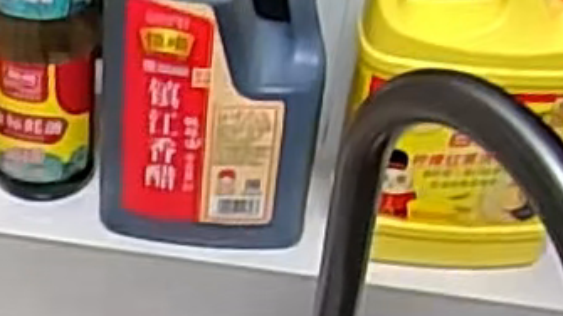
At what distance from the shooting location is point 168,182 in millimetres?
663

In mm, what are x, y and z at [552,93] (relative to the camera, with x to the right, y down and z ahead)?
(159, -38, 637)

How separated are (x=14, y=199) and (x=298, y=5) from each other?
0.793ft

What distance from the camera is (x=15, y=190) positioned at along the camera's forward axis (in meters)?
0.726

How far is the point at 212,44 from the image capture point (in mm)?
608

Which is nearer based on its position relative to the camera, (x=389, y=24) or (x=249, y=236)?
(x=389, y=24)

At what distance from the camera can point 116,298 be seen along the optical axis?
75.7 cm

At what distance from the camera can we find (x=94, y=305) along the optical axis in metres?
0.761

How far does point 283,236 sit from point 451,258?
0.351 ft

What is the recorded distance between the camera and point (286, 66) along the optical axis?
2.137ft

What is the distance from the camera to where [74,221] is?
2.388 ft

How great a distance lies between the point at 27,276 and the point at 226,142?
0.209 meters

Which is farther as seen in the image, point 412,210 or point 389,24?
point 412,210

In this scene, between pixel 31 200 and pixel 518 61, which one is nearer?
pixel 518 61

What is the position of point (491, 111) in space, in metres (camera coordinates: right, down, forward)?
(0.079, -0.017, 0.405)

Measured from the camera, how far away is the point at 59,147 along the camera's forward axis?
695 millimetres

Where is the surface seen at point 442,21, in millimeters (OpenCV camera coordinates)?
(92, -78, 613)

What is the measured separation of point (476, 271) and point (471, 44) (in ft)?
0.499

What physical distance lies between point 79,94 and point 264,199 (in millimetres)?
136

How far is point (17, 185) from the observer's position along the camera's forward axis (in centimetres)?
72.6
